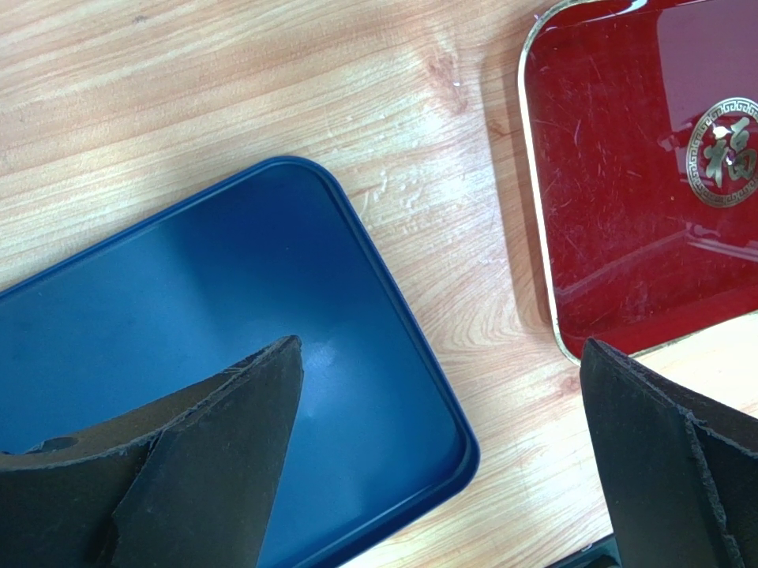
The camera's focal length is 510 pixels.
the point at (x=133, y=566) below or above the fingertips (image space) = Below
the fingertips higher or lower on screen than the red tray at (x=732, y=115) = Lower
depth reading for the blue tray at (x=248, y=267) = 216 mm
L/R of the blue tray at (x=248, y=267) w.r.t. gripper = Left
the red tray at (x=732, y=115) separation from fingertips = 213 mm
